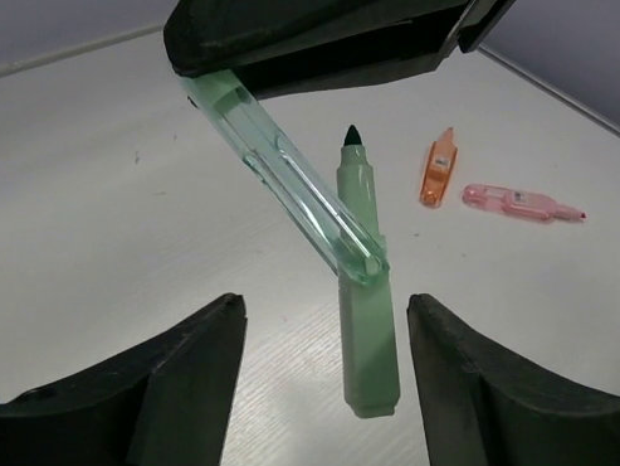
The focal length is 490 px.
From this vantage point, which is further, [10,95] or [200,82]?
[10,95]

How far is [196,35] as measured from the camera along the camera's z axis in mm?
122

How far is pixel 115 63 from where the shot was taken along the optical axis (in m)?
0.562

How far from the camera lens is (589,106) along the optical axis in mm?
624

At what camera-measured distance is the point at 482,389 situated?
0.243ft

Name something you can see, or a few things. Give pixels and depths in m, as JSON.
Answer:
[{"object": "pink pen", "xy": [521, 200], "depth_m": 0.449}, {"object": "green pen", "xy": [364, 305], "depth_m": 0.128}, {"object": "orange pen", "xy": [438, 168], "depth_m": 0.469}]

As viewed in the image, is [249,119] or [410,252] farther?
[410,252]

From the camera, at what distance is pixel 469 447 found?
0.258 feet

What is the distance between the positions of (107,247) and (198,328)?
1.046ft

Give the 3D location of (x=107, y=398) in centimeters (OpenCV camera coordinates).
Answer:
(-2.9, 2.4, 7.3)

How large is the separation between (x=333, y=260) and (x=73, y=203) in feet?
1.200

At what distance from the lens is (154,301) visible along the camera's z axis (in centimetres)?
37.1

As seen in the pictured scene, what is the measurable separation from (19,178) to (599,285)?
1.677 feet

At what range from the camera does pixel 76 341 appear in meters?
0.348

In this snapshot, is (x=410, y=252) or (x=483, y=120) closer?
(x=410, y=252)

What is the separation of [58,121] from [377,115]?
321 mm

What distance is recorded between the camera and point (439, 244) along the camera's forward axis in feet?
1.390

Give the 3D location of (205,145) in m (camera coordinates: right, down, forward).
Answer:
(-0.100, -0.084, 0.485)
